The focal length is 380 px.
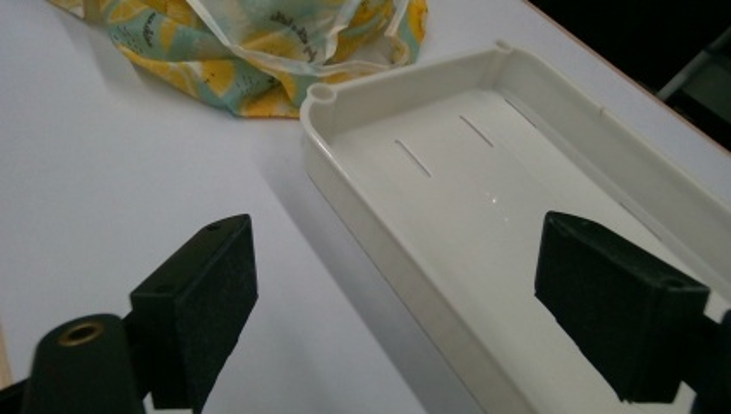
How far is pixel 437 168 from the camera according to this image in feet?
0.803

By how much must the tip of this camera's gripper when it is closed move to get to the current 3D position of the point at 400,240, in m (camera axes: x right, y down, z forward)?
(0.007, 0.008, 0.049)

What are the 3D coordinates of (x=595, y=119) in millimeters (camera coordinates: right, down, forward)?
(166, -63, 268)

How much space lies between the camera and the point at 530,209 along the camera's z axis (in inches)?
9.55

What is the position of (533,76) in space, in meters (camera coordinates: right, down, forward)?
(0.133, -0.102, 0.293)

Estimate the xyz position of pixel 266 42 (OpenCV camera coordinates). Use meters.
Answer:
(-0.059, -0.098, 0.222)

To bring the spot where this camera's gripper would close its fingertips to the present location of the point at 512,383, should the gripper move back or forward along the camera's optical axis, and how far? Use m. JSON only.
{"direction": "forward", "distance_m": 0.026}

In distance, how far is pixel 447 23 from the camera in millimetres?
365

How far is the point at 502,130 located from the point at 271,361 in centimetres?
22.8

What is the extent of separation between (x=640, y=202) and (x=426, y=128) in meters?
0.161

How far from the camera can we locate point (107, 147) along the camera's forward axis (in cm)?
20.1

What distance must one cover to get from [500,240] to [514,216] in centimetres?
2.4

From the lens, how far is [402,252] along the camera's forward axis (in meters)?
0.165

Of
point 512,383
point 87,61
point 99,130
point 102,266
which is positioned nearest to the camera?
point 512,383

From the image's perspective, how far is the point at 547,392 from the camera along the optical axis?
6.97 inches

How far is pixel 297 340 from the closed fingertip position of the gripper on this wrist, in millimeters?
85

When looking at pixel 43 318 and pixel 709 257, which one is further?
pixel 709 257

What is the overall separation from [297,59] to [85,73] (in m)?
0.129

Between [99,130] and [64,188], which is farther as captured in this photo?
[99,130]

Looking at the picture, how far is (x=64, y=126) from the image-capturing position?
0.202m

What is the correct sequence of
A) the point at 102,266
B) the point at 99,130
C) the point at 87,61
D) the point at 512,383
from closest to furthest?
1. the point at 512,383
2. the point at 102,266
3. the point at 99,130
4. the point at 87,61

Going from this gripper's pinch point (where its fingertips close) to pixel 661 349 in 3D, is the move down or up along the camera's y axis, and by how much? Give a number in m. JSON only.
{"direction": "down", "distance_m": 0.018}

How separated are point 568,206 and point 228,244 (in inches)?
9.45

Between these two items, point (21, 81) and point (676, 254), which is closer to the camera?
point (21, 81)

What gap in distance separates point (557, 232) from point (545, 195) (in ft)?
0.610

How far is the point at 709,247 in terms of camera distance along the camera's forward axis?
24.2 cm

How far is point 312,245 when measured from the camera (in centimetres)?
19.5
